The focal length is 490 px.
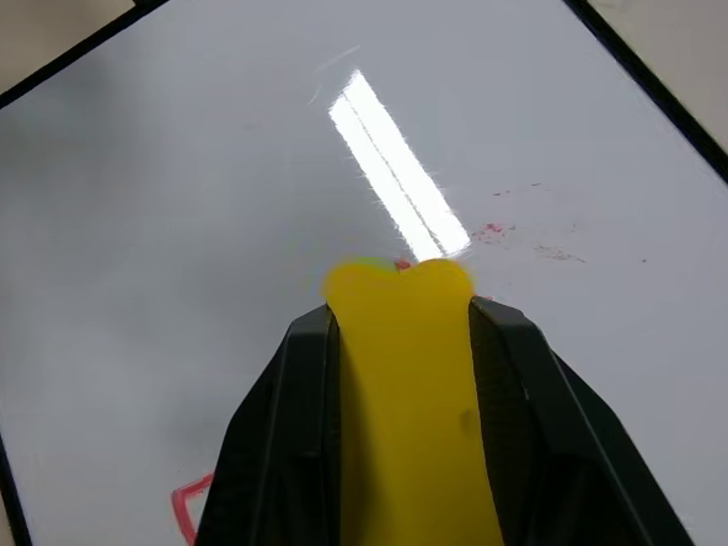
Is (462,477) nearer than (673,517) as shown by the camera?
No

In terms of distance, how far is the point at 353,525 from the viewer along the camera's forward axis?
0.275ft

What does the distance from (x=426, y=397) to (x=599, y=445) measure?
3.1cm

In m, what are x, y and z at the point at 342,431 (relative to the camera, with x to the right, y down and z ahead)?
(-0.004, 0.029, 0.088)

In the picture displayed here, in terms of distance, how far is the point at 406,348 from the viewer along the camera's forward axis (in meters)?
0.090

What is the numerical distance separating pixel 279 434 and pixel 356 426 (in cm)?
2.8

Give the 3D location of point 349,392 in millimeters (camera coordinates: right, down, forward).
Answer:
(-3, 22, 91)

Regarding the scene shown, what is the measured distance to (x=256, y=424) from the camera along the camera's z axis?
2.59 inches

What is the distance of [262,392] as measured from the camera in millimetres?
71

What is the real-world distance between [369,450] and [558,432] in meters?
0.035

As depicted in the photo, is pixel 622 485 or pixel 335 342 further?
pixel 335 342

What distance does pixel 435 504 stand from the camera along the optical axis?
0.081 metres

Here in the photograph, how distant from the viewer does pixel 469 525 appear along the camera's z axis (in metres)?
0.079

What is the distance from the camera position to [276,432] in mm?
63

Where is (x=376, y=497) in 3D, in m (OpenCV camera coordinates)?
(0.002, 0.039, 0.084)

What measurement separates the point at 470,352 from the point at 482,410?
0.012 meters

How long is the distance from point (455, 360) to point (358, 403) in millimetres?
20

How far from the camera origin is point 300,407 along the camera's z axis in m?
0.066

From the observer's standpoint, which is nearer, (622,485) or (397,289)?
(622,485)

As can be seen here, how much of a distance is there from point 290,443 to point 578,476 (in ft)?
0.120

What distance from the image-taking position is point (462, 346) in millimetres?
93
